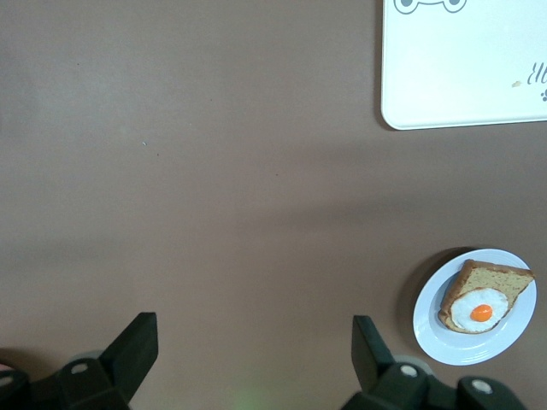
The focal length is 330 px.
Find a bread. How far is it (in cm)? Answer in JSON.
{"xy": [477, 275], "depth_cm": 51.7}
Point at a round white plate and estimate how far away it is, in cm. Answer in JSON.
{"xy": [450, 348], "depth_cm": 57.4}
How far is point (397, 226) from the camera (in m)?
0.533
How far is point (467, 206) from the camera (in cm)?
53.8
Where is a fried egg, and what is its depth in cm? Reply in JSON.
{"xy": [477, 311], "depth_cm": 54.0}
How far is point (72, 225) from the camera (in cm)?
47.4
